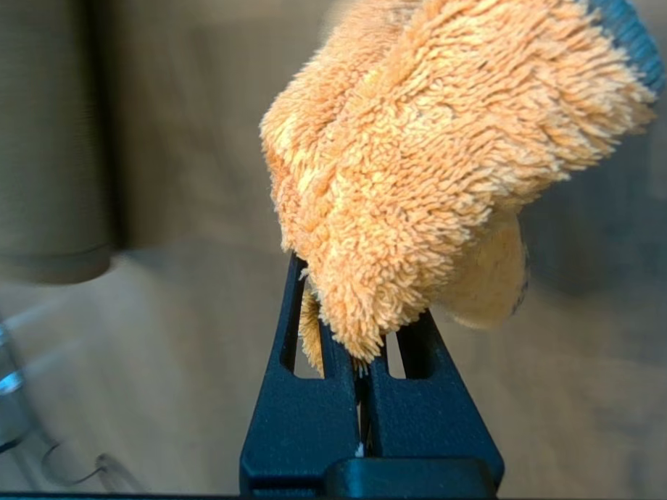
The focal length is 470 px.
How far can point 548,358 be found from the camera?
24.7cm

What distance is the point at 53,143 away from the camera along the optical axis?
322mm

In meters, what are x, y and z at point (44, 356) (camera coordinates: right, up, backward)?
(-0.569, -0.210, -0.879)

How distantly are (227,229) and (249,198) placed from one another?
4.2cm

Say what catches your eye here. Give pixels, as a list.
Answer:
- orange-yellow microfibre cloth (421, 161)

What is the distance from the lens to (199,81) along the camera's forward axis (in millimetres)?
300

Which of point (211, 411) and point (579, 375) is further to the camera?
point (211, 411)

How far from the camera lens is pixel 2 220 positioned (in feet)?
1.09

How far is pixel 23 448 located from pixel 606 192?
2.15m

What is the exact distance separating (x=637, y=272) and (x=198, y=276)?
0.32m

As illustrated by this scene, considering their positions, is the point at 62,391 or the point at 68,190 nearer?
the point at 68,190

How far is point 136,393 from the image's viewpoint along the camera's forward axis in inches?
25.06

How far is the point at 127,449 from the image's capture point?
80.6 cm

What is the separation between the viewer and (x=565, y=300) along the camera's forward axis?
0.23 m

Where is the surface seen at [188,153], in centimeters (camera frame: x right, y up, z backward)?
(-10.8, 7.1, -33.8)

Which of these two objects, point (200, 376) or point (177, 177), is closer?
point (177, 177)

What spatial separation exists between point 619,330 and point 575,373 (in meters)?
0.04

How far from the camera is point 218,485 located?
60.9 cm
